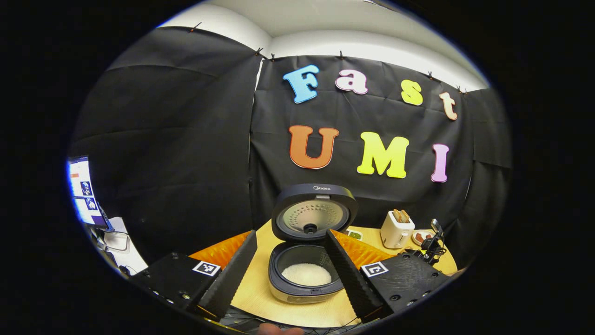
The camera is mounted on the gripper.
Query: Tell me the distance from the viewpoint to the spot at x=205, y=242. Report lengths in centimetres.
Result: 70.5 cm.
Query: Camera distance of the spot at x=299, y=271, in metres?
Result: 0.355 m.
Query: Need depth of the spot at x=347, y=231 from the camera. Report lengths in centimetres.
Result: 69.6 cm.
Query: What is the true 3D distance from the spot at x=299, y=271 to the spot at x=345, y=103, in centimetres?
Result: 98.5 cm.
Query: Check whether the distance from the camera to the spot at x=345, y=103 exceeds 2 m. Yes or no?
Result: No.
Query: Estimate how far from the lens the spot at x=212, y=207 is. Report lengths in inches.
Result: 29.8 in.
